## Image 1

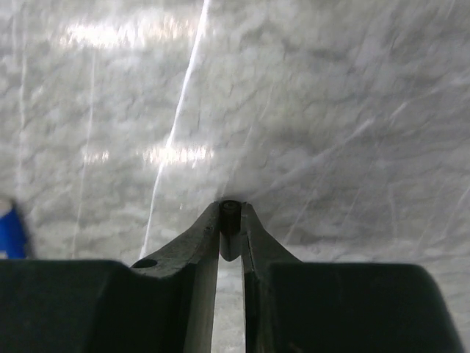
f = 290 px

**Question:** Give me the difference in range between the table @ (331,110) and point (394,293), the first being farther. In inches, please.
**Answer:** about 3.8 inches

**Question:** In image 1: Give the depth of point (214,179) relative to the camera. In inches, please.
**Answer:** about 5.7 inches

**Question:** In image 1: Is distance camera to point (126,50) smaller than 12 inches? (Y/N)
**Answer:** Y

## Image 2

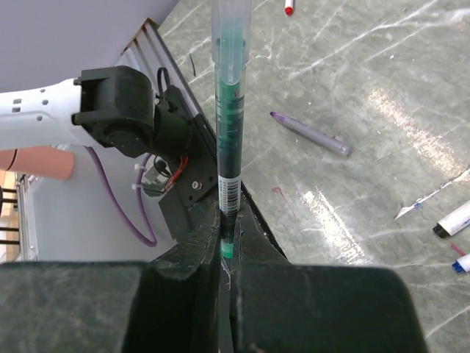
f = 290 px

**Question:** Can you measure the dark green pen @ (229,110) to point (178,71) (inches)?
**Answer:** about 16.4 inches

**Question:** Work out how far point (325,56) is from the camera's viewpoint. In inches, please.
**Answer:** about 12.7 inches

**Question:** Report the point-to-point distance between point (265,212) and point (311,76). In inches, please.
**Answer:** about 6.4 inches

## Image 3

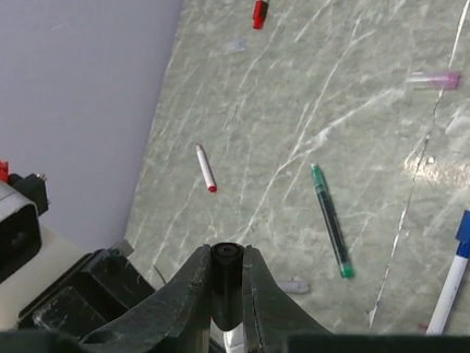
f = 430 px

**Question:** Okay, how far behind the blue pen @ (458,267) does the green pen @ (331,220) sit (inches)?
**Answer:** about 4.0 inches

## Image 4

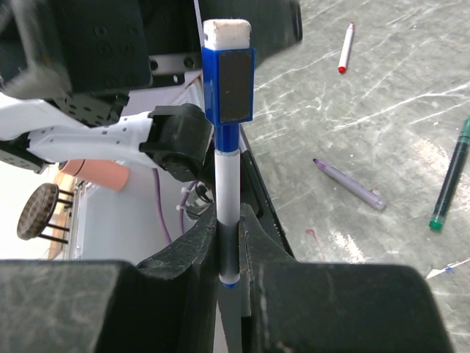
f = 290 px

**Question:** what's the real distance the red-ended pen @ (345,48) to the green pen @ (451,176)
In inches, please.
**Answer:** about 9.1 inches

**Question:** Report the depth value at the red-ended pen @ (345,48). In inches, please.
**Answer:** about 15.9 inches

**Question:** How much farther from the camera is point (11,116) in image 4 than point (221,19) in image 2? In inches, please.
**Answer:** 9.5 inches

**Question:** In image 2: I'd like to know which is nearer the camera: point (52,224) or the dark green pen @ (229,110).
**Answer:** the dark green pen @ (229,110)

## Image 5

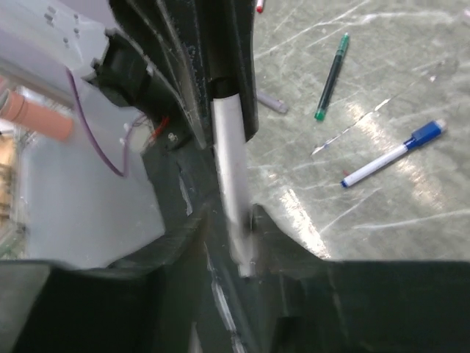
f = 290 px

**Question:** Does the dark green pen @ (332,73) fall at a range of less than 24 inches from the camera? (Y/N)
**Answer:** Y

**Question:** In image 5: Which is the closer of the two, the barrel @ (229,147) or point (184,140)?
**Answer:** the barrel @ (229,147)

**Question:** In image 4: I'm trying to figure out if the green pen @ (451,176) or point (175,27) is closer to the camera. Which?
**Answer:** point (175,27)

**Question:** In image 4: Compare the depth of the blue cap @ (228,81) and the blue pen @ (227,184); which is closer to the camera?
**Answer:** the blue cap

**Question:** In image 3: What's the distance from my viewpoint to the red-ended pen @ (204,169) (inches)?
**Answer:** about 22.9 inches

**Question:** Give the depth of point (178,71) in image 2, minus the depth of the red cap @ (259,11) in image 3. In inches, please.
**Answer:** -2.9 inches

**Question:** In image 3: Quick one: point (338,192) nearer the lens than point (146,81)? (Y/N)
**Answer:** Y

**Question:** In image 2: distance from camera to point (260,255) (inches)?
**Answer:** about 3.2 inches

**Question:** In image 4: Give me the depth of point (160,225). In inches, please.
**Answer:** about 20.9 inches

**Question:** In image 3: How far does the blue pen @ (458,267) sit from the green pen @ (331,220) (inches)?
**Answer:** about 4.9 inches

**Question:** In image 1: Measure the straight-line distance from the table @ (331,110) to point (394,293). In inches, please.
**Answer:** about 4.2 inches

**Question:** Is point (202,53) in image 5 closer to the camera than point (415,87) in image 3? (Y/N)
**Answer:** Y

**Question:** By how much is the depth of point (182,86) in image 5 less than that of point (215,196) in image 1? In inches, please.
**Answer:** 1.0 inches

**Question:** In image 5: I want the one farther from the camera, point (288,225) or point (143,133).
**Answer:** point (143,133)

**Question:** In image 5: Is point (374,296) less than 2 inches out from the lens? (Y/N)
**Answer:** Y

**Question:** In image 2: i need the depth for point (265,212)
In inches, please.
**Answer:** about 12.9 inches

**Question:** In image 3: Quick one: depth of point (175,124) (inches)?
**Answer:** about 26.9 inches

